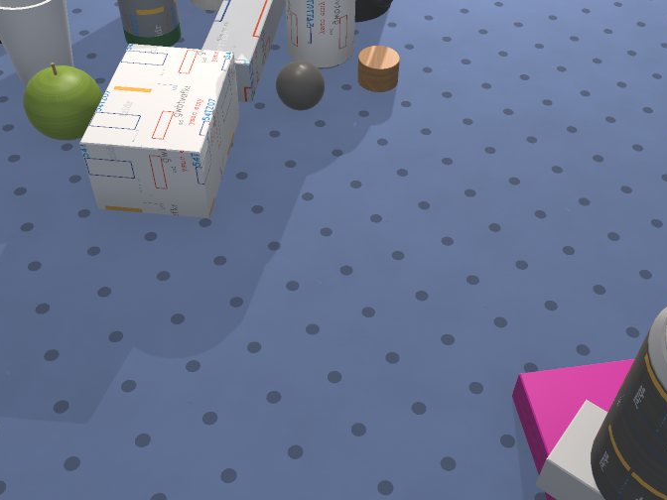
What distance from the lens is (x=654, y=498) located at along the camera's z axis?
363 millimetres

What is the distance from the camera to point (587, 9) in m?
0.84

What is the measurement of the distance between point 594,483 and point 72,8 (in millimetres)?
677

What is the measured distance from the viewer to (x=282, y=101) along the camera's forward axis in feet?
2.29

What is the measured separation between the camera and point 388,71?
715 mm

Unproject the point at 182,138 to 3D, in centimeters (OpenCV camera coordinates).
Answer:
(-10.9, -8.0, 57.9)

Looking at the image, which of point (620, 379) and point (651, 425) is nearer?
point (651, 425)

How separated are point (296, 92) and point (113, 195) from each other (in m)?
0.18

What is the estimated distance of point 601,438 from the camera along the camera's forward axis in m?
0.40

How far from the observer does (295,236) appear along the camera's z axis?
0.61 metres

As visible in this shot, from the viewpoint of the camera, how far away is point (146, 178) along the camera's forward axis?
592 mm

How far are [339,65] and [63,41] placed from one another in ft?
0.81

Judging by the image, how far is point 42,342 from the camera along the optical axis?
0.54 metres

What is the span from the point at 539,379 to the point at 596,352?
70mm

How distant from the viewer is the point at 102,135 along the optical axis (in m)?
0.58

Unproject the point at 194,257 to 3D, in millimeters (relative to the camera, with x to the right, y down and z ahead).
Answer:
(-102, 5, 591)

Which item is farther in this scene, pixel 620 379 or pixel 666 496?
pixel 620 379

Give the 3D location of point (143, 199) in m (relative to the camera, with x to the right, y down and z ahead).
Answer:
(-0.143, -0.038, 0.610)

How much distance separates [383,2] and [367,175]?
0.711ft

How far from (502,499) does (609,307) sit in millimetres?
175
